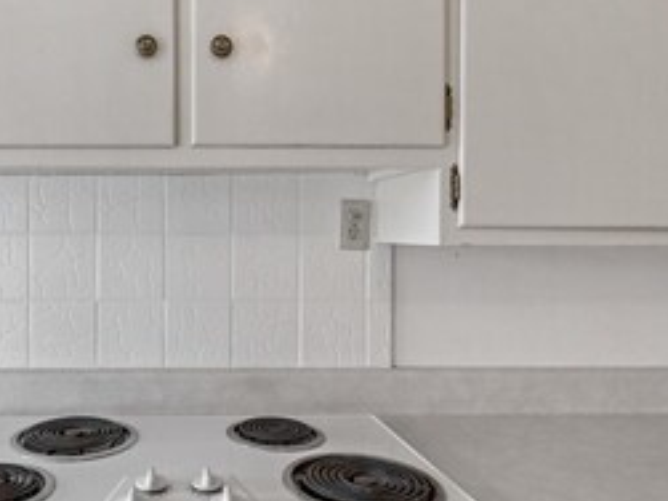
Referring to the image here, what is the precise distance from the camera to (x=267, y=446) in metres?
1.22

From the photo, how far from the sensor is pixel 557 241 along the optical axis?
129 cm

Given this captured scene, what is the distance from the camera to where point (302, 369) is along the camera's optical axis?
1479 millimetres

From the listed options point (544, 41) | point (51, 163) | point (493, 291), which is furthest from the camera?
point (493, 291)

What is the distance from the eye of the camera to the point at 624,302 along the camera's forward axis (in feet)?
5.51

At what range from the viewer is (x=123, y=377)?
1.37 meters

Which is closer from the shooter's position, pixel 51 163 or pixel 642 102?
pixel 51 163

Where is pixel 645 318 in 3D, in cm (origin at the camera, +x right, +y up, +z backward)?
(65, -15, -169)

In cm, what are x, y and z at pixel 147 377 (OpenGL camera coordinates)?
(-40, -26, -138)

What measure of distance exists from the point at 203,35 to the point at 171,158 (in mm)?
206

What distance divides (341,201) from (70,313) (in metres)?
0.63

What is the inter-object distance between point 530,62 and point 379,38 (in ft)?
0.86

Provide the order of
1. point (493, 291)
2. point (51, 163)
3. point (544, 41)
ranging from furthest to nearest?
point (493, 291) → point (544, 41) → point (51, 163)

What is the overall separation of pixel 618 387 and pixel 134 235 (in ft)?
3.56

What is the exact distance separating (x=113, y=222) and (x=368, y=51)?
2.04 feet

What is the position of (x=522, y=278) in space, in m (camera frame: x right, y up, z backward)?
(0.39, -0.06, -1.63)

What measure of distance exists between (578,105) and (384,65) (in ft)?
1.11

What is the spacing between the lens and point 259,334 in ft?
4.83

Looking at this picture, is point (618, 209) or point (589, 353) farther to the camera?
point (589, 353)

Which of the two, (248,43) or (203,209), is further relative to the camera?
(203,209)

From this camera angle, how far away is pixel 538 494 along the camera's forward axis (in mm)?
1127

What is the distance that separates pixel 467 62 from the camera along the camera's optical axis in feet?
4.05

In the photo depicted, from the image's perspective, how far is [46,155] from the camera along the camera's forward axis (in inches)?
41.5
